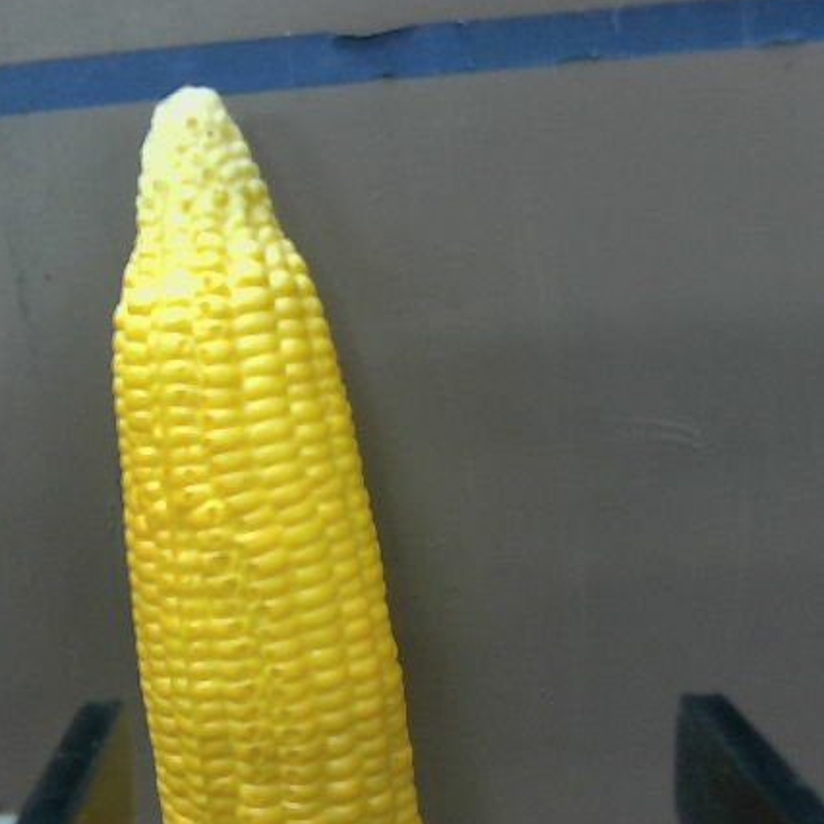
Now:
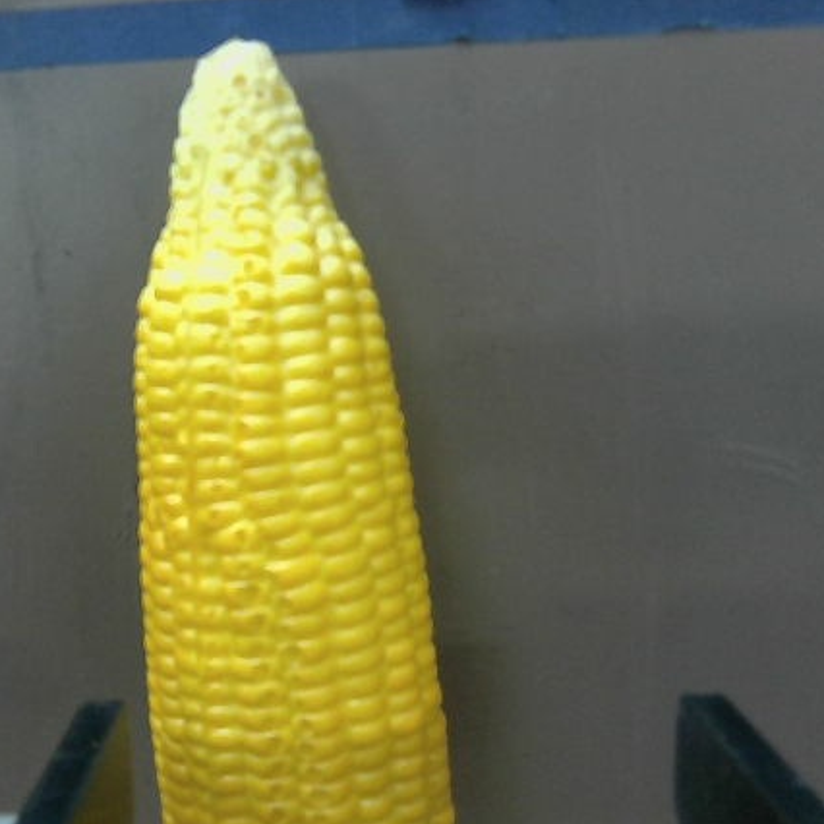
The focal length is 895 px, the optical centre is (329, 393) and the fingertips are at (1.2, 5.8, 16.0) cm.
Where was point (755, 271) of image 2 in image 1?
[652, 268]
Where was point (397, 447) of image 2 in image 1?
[345, 432]
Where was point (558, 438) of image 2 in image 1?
[488, 418]
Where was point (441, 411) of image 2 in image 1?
[383, 399]
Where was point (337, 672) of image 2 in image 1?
[301, 626]
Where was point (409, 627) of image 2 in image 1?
[362, 587]
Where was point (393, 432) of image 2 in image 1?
[340, 418]
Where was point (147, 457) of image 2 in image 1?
[128, 451]
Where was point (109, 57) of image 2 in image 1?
[76, 102]
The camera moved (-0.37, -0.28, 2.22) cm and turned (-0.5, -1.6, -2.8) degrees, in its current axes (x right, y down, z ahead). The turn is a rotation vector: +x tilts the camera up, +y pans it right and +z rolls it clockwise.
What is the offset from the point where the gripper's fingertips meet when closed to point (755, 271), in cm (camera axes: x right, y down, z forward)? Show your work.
Same point in image 1: (652, 268)
Lens distortion: small
With the camera's turn undone = (652, 268) rotated by (0.5, 1.6, 2.8) degrees = (687, 275)
Shift in x = 687 - 755 = -68 px
Pixels from centre = 687 - 329 = 358 px
Depth = (focal length * move right - pixels from centre * move ahead) / shift = (895 * (-0.37) - 358 * 2.22) / (-68) = (-331.15 - 794.76) / (-68) = -1125.91 / (-68) = 16.6 cm
Right of the camera = (x - centre x) * depth / focal length = (755 - 329) * 16.6 / 895 = 7.9 cm
Down from the camera = (y - centre y) * depth / focal length = (271 - 393) * 16.6 / 895 = -2.3 cm
From the fingertips = (right, down, depth) - fingertips = (7.9, -2.3, 16.6) - (1.2, 5.8, 16.0) = (6.7, -8.1, 0.6) cm
Would the fingertips close on that exact spot? no
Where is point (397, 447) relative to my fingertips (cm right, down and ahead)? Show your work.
Same point in image 1: (345, 432)
Lens distortion: small
With the camera's turn undone = (345, 432) rotated by (0.5, 1.6, 2.8) degrees = (368, 426)
Shift in x = 368 - 397 = -29 px
Pixels from centre = 368 - 329 = 39 px
Depth = (focal length * move right - pixels from centre * move ahead) / shift = (895 * (-0.37) - 39 * 2.22) / (-29) = (-331.15 - 86.58) / (-29) = -417.73 / (-29) = 14.4 cm
Right of the camera = (x - centre x) * depth / focal length = (397 - 329) * 14.4 / 895 = 1.1 cm
Down from the camera = (y - centre y) * depth / focal length = (447 - 393) * 14.4 / 895 = 0.9 cm
From the fingertips = (right, down, depth) - fingertips = (1.1, 0.9, 14.4) - (1.2, 5.8, 16.0) = (-0.1, -4.9, -1.6) cm
Would the fingertips close on that exact spot? no
